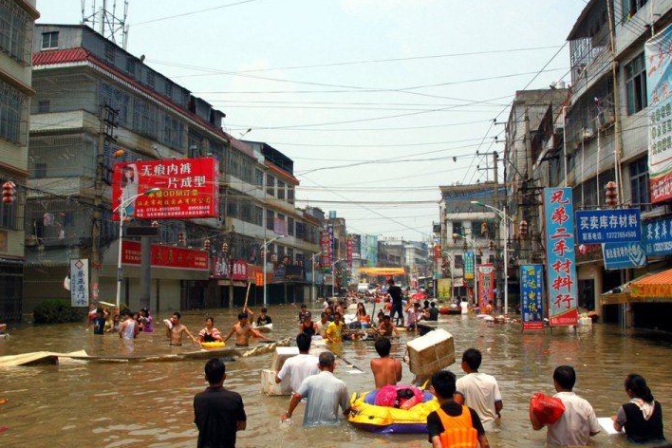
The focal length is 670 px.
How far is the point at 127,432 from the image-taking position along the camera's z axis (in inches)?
372

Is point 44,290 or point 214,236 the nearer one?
point 44,290

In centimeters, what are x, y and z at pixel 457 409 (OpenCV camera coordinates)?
(117, 179, 655)

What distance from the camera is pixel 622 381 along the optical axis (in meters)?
14.1

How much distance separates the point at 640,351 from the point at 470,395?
13226 mm

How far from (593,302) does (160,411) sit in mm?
29414

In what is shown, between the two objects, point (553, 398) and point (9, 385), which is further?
point (9, 385)

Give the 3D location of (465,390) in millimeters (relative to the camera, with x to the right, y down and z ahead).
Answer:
(1679, 2161, 8789)

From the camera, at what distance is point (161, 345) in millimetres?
23091

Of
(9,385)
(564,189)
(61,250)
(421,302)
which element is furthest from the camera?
(421,302)

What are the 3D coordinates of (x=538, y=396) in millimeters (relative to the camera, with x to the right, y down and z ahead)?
(2392, 2035, 8019)

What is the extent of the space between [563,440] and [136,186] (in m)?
31.9

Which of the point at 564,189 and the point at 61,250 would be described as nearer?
the point at 564,189

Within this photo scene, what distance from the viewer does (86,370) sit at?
15730 millimetres

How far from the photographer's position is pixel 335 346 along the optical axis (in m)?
23.1

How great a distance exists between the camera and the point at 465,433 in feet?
21.4

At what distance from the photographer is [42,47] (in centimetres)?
4066

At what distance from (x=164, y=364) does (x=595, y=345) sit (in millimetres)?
13479

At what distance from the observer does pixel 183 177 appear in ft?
122

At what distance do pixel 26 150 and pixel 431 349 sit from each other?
27.0 metres

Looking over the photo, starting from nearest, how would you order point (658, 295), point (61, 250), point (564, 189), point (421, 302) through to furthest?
point (658, 295)
point (564, 189)
point (61, 250)
point (421, 302)

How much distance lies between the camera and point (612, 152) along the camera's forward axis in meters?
28.7

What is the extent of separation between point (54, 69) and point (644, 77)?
31.2m
